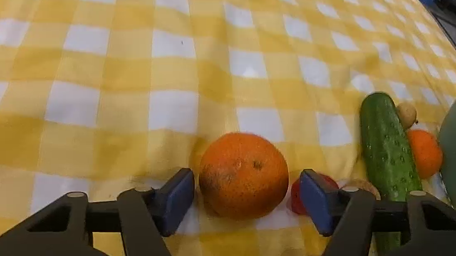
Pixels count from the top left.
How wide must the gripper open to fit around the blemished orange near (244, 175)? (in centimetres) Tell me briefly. From the image, the width of the blemished orange near (244, 175) is estimated at 4.6cm.
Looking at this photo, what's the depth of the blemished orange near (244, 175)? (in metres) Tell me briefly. The z-distance from the camera to the blemished orange near (244, 175) is 0.144m.
